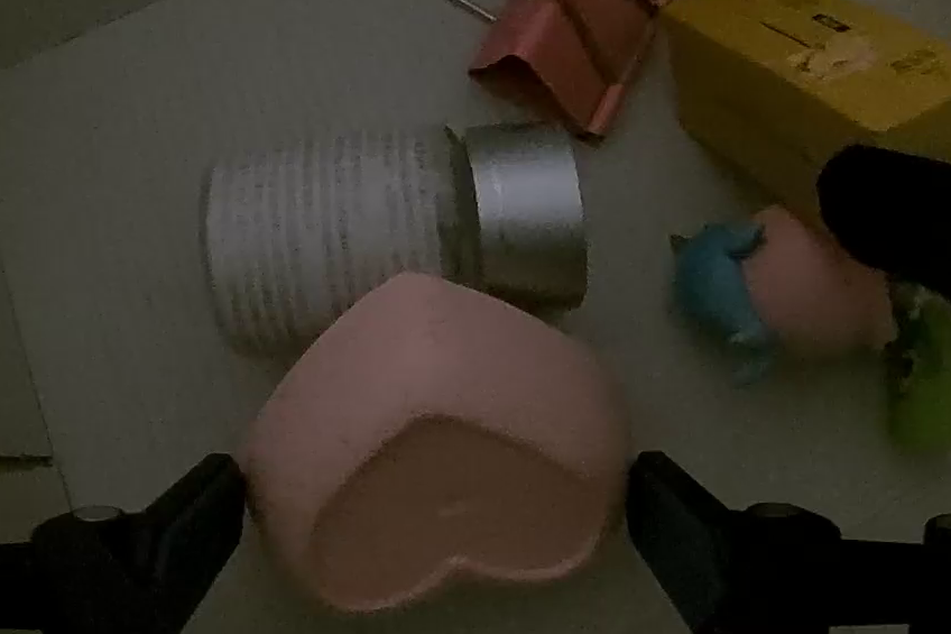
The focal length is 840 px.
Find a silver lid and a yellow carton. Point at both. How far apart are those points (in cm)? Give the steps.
Silver lid: pixel (529, 213), depth: about 15.0 cm
Yellow carton: pixel (814, 72), depth: about 13.3 cm
Difference across the image: about 5.5 cm
Depth difference = 15.0 - 13.3 = 1.7 cm
Total distance = sqrt(difference across the image^2 + depth difference^2) = sqrt(5.5^2 + 1.7^2) = 5.8 cm
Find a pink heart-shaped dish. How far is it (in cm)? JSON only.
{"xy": [446, 465], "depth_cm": 11.3}
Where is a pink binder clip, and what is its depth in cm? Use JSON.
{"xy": [573, 27], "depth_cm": 16.6}
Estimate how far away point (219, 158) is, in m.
0.173
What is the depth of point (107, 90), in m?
0.180
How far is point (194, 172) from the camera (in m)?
0.174
